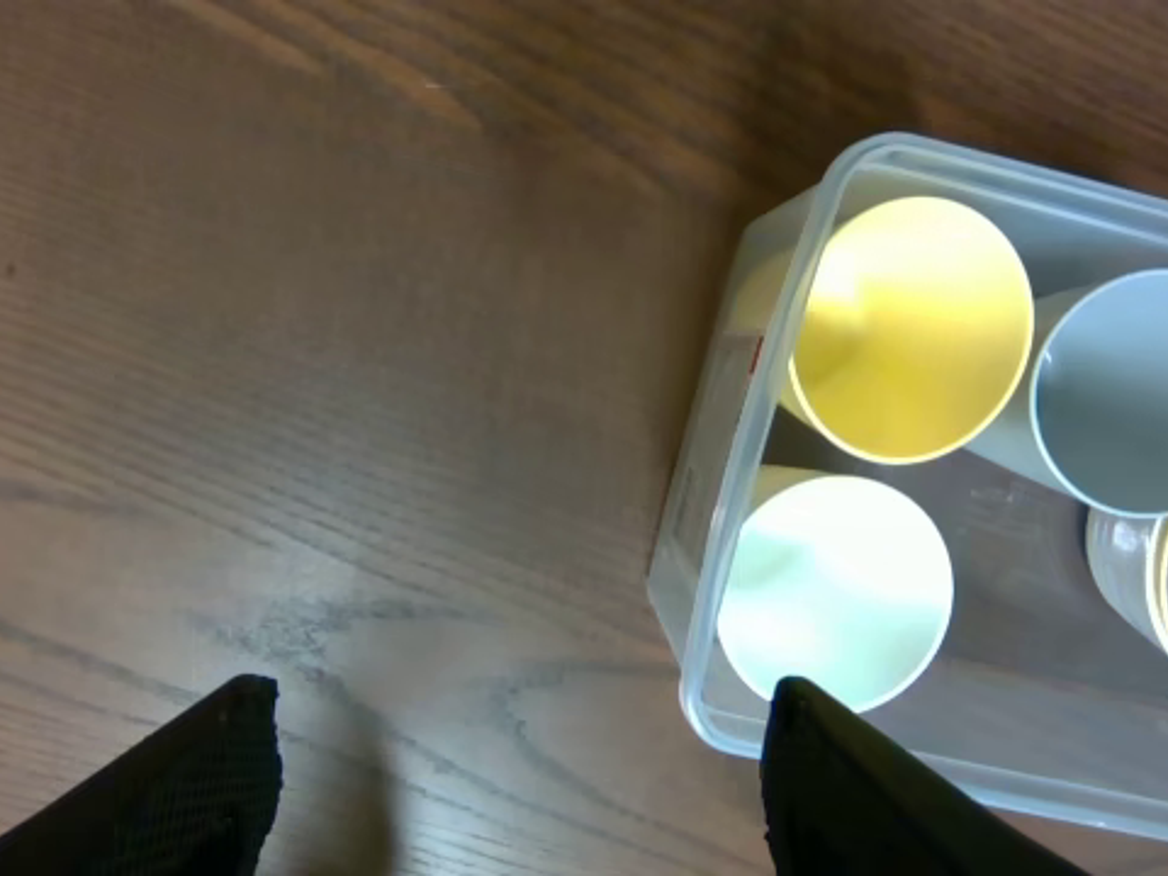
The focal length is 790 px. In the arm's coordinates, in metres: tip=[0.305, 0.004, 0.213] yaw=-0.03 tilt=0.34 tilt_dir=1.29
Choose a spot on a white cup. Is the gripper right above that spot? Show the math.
White cup: at (835, 607)
Where the gripper would land: (459, 452)
Gap right in the image ≈ 0.115 m
Gap up in the image ≈ -0.037 m
Image right, in the arm's axes = (cos(yaw), sin(yaw)) = (cos(-0.03), sin(-0.03)) = (1.000, -0.030)
Image up, in the arm's axes = (-sin(yaw), cos(yaw)) = (0.030, 1.000)
Move = gap right × image right + gap up × image up = 0.115 × (1.000, -0.030) + (-0.037) × (0.030, 1.000) = (0.114, -0.040) m
New position = tip + move = (0.305, 0.004) + (0.114, -0.040) = (0.419, -0.036) m
Length of the move = √(0.114² + (-0.040)²) = 0.121 m
Lined up (within 0.02 m)? 0.121 ≥ 0.02, so no
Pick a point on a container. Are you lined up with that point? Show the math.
Container: at (1064, 721)
Where the gripper would land: (459, 452)
Gap right in the image ≈ 0.274 m
Gap up in the image ≈ -0.124 m
Image right, in the arm's axes = (cos(yaw), sin(yaw)) = (cos(-0.03), sin(-0.03)) = (1.000, -0.030)
Image up, in the arm's axes = (-sin(yaw), cos(yaw)) = (0.030, 1.000)
Move = gap right × image right + gap up × image up = 0.274 × (1.000, -0.030) + (-0.124) × (0.030, 1.000) = (0.270, -0.132) m
New position = tip + move = (0.305, 0.004) + (0.270, -0.132) = (0.575, -0.128) m
Length of the move = √(0.270² + (-0.132)²) = 0.301 m
Lined up (within 0.02 m)? 0.301 ≥ 0.02, so no
